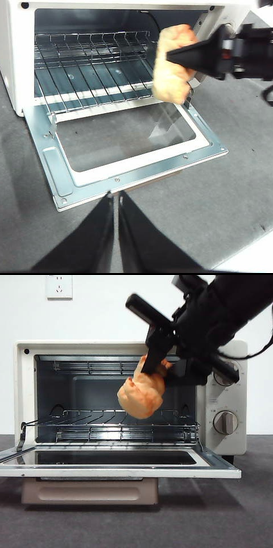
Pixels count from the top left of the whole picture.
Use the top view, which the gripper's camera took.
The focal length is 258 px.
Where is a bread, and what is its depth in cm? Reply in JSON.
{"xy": [174, 63], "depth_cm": 36.7}
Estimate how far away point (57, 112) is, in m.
0.397
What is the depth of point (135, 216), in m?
0.092
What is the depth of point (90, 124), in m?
0.441
